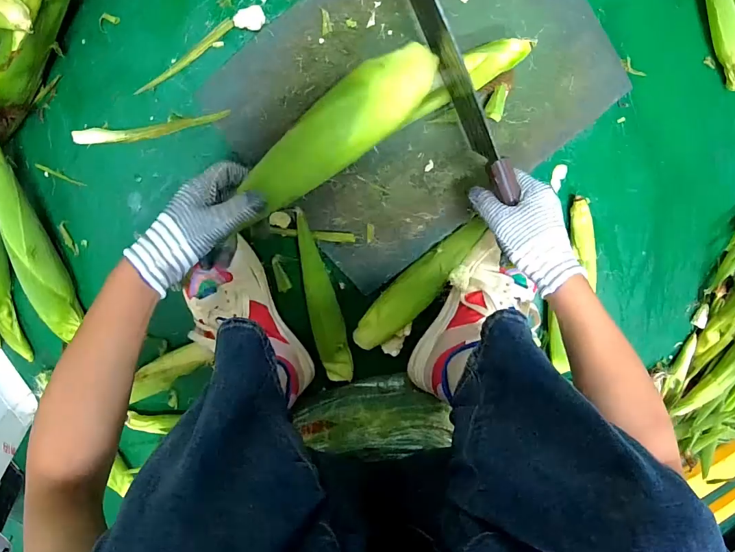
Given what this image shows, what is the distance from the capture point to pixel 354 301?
0.52 m

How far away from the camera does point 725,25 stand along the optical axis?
35.4 centimetres

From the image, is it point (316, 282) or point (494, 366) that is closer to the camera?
point (494, 366)

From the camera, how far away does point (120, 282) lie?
0.29 meters

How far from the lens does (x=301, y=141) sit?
35.6 cm

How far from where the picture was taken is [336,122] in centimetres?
35.2

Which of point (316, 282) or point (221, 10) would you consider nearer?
point (221, 10)

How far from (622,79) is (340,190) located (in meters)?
0.39

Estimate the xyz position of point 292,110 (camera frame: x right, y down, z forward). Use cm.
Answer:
(-8.1, -16.9, 41.1)

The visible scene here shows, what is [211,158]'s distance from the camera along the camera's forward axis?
0.43 meters

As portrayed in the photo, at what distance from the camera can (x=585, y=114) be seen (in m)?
0.44

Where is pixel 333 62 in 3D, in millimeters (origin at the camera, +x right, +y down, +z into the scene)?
(-39, -215, 391)

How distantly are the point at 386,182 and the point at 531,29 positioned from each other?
24.1 centimetres

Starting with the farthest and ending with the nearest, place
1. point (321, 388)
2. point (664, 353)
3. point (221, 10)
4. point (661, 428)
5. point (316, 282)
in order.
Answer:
point (664, 353)
point (321, 388)
point (316, 282)
point (221, 10)
point (661, 428)

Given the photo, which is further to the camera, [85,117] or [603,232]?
[603,232]

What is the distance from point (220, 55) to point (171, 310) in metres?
0.32

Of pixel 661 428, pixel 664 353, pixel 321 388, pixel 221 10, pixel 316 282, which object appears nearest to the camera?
pixel 661 428

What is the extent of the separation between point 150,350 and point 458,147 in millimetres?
484

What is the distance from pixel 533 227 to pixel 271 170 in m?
0.24

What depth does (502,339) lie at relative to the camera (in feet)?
1.07

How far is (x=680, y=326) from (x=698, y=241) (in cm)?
17.3

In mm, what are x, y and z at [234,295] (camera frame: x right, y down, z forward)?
(-145, 23, 448)

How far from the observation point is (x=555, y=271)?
0.35 m
